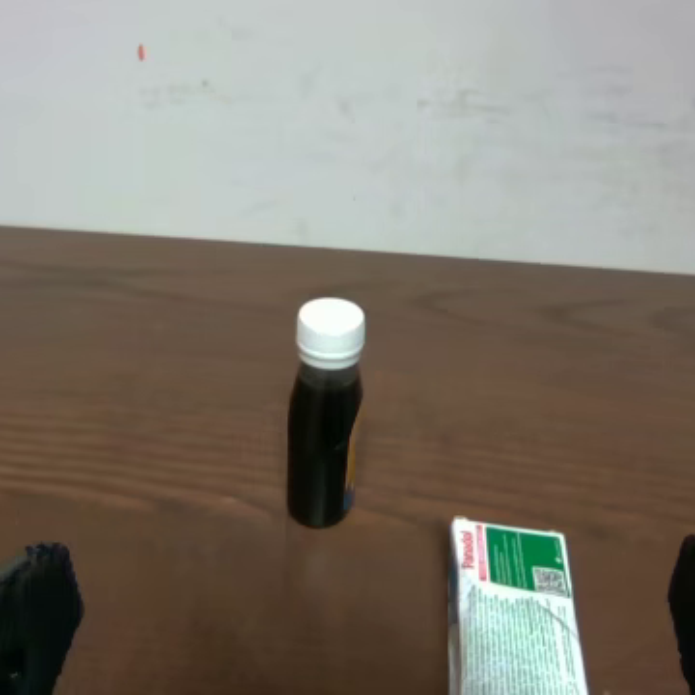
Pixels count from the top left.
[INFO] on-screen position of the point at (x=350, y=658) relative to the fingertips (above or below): below
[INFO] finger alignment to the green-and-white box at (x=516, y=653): 2 in right / 5 in down
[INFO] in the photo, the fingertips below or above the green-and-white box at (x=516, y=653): above
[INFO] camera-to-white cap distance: 11 in
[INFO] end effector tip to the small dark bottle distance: 7 in
